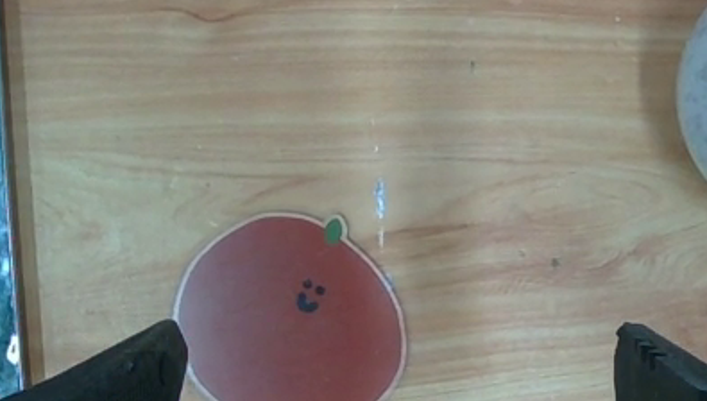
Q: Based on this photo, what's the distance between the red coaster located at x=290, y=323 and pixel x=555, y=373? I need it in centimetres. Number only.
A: 10.4
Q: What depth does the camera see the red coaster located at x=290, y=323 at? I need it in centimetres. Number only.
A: 29.4
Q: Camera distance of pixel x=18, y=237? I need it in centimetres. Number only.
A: 29.7
